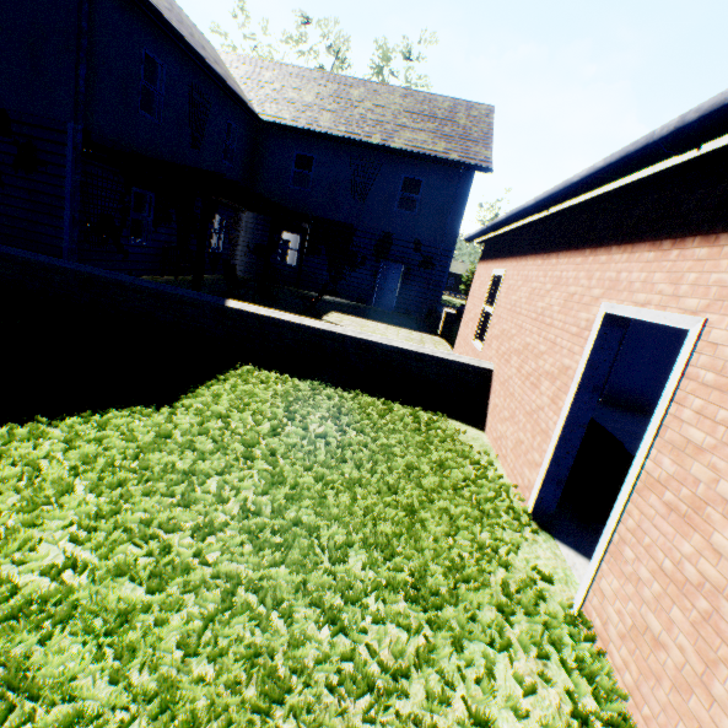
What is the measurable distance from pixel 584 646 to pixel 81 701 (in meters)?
2.76

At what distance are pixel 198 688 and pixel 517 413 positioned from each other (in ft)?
13.9

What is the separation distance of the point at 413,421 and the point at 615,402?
25.0 feet

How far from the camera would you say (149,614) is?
6.94ft

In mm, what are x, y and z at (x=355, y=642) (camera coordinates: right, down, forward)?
(-50, 1571, 2243)

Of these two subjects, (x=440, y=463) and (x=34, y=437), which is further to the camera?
(x=440, y=463)

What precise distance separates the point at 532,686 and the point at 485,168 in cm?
1817

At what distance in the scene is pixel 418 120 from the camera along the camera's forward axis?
1885cm

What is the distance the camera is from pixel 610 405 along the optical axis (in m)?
10.1

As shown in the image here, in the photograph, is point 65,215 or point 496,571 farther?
point 65,215

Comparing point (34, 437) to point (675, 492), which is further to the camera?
point (34, 437)

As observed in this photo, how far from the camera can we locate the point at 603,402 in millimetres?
10378

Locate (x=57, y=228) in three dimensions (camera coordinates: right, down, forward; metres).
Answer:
(-7.35, -3.24, 9.32)

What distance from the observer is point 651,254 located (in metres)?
3.01

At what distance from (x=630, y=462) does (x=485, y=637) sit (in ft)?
9.48

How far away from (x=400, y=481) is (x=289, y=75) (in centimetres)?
2374

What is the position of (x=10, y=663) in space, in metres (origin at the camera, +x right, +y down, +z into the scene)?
(-1.54, 1.30, 1.72)

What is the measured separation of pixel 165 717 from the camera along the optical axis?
67.6 inches

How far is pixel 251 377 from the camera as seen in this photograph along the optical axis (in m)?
5.87

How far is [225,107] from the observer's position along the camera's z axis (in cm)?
1464

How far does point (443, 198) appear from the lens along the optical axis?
17.5 meters

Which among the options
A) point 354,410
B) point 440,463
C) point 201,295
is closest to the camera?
point 440,463

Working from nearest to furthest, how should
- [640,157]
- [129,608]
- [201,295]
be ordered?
1. [129,608]
2. [640,157]
3. [201,295]
